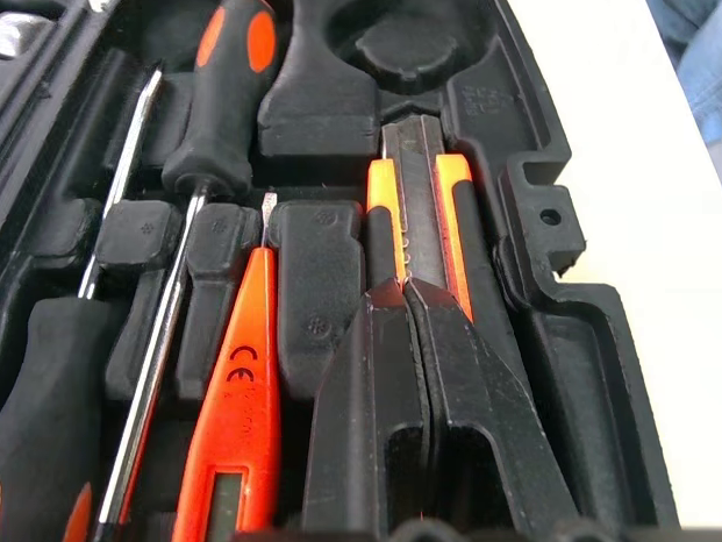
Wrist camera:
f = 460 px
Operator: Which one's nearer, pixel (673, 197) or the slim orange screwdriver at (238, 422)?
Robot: That would be the slim orange screwdriver at (238, 422).
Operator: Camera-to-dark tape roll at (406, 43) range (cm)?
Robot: 16.2 centimetres.
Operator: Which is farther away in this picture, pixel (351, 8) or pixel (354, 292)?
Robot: Probably pixel (351, 8).
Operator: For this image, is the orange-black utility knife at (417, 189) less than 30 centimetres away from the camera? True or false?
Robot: true
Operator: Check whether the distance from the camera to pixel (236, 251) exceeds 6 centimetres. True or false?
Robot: true
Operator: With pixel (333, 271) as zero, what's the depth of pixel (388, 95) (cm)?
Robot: My estimate is 3.8 centimetres.
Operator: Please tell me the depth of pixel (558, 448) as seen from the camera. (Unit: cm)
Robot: 8.8 centimetres.
